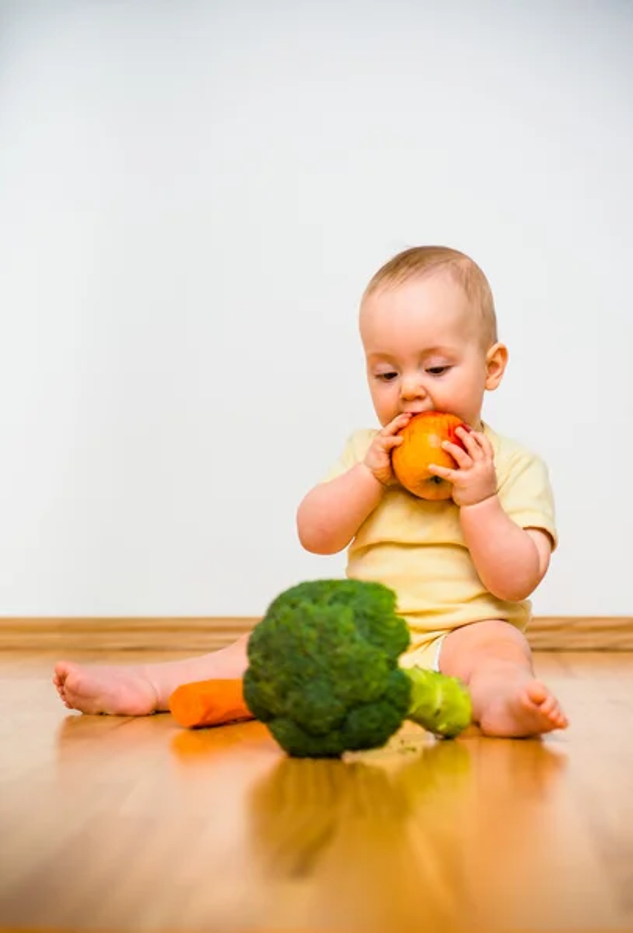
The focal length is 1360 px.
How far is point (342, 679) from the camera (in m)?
1.134
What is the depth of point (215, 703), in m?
1.396
